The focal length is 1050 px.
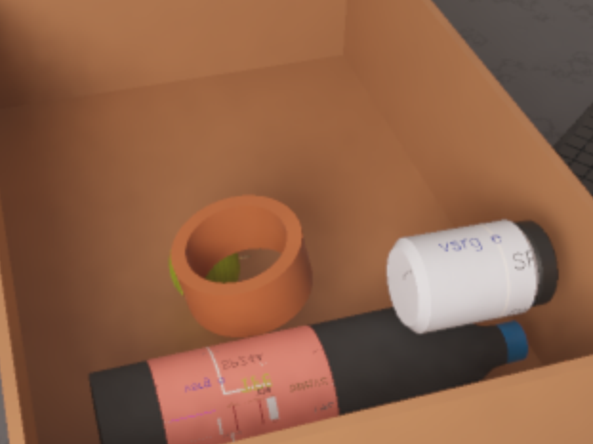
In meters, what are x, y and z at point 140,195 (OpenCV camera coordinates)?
(-0.144, -0.025, 0.964)

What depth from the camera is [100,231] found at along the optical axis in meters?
0.926

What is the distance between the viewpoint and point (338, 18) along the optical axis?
111.6cm

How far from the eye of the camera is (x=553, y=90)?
111.3 cm

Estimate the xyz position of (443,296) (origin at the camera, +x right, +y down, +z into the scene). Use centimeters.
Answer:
(9.6, 4.8, 68.6)

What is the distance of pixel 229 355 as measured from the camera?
0.708m

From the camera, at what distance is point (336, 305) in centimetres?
86.5

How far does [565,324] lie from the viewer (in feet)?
2.536

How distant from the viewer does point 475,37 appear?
46.84 inches

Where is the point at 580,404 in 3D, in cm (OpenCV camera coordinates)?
(16.8, 10.8, 62.6)

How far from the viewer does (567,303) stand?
76.4cm

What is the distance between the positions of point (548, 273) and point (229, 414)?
233 mm

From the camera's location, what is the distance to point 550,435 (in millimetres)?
638
